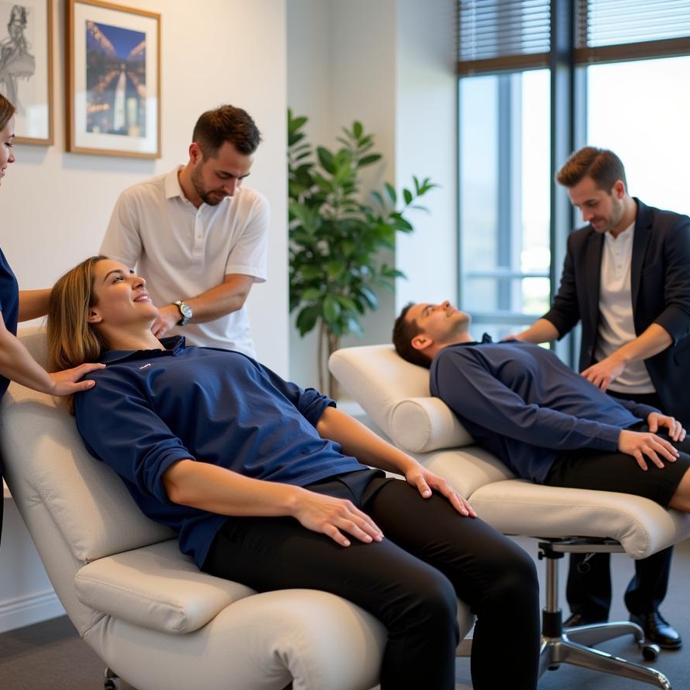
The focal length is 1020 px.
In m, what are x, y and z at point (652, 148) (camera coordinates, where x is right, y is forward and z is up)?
(1.46, 4.90, 0.94)

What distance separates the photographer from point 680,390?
10.4ft

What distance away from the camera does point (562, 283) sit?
341 cm

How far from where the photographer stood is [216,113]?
2.86 m

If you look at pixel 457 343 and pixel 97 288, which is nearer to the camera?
pixel 97 288

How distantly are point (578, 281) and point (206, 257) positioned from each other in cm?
120

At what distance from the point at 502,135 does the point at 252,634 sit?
4.19 meters

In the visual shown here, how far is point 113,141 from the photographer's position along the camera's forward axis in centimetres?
349

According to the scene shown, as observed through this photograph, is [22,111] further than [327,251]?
No

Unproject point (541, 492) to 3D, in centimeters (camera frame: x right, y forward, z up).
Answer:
(50, 261, -38)

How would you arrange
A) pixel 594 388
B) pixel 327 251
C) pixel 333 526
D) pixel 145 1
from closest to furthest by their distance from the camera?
pixel 333 526
pixel 594 388
pixel 145 1
pixel 327 251

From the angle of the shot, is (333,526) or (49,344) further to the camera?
(49,344)

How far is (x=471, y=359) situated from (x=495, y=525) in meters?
0.48

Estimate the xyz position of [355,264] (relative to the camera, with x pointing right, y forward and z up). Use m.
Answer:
(0.05, 4.94, 0.39)

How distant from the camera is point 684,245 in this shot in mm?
3104

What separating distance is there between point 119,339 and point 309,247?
8.88ft

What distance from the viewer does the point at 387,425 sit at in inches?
110

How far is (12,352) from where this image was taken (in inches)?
80.3

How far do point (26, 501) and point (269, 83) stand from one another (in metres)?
2.40

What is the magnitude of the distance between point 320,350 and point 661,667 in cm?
255

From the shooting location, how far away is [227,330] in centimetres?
314

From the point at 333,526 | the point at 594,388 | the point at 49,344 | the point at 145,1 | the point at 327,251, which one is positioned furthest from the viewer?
the point at 327,251

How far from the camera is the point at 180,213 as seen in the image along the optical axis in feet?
9.93
